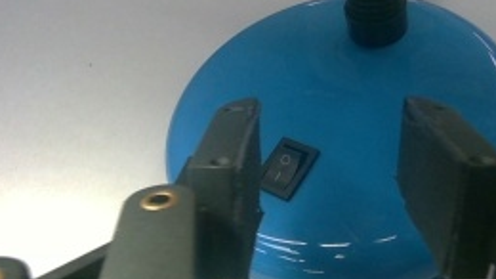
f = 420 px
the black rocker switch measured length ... 20 millimetres
